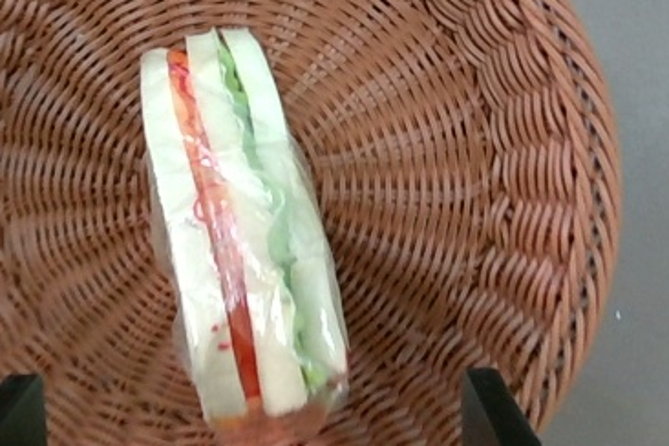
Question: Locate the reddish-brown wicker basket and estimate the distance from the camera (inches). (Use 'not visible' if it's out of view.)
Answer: column 479, row 39, 11.2 inches

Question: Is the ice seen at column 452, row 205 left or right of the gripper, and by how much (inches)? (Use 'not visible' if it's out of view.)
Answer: not visible

